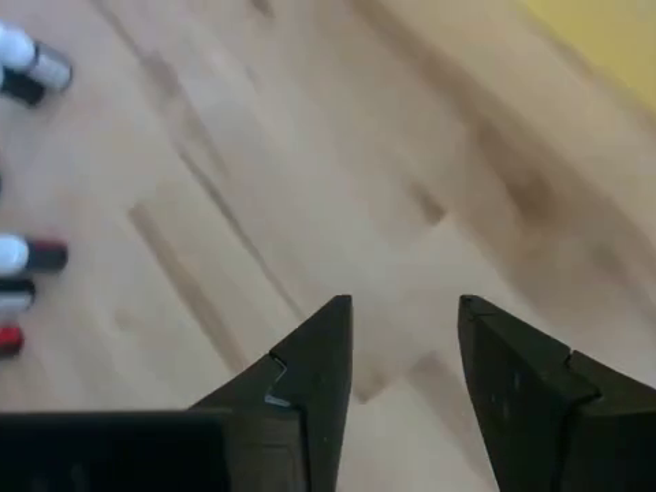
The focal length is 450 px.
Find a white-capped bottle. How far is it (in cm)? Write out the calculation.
Location: (8, 45)
Endpoints: (8, 67), (28, 35)
Size in the image = √((28 - 8)² + (67 - 35)²) = 38 px
Real size ≈ 2.0 cm
Distance from the camera = focal length · real size / size in the image = 450 · 2.0 / 38 = 23.7 cm
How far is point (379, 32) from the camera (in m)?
0.23
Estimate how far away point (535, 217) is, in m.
0.20
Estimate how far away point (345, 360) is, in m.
0.09
